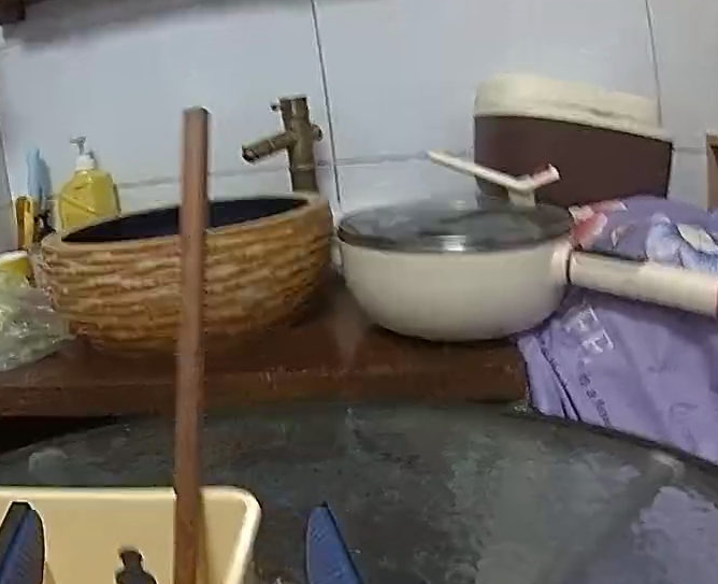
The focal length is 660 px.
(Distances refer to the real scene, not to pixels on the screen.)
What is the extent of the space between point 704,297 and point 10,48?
113.5 cm

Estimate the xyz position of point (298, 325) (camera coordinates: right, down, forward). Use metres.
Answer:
(-0.076, 0.042, 0.830)

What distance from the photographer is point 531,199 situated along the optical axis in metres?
0.768

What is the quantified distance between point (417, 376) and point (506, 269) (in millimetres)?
142

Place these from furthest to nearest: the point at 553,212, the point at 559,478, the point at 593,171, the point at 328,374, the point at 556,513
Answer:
the point at 593,171
the point at 553,212
the point at 328,374
the point at 559,478
the point at 556,513

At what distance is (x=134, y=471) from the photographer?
19.49 inches

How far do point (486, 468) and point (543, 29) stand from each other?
2.710ft

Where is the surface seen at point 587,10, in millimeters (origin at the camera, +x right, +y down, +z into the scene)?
(421, -476, 1027)

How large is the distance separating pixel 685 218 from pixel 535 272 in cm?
24.6

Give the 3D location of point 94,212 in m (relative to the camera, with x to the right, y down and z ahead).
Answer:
(-0.432, -0.137, 1.026)

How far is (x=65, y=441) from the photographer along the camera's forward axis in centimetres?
55.0

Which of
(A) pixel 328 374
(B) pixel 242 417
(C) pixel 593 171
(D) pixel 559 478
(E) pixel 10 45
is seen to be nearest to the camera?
(D) pixel 559 478

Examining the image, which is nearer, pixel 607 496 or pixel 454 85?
pixel 607 496

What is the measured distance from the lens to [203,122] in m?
0.182

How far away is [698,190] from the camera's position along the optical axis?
1.103 metres

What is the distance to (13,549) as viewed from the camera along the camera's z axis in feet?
0.296

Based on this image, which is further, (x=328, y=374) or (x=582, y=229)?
(x=582, y=229)

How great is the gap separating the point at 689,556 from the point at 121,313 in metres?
0.611

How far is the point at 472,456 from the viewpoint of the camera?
0.500 meters

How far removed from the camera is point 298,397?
0.679 meters

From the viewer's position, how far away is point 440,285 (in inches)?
26.56

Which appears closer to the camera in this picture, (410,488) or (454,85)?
(410,488)

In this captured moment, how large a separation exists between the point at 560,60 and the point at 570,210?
1.146 feet
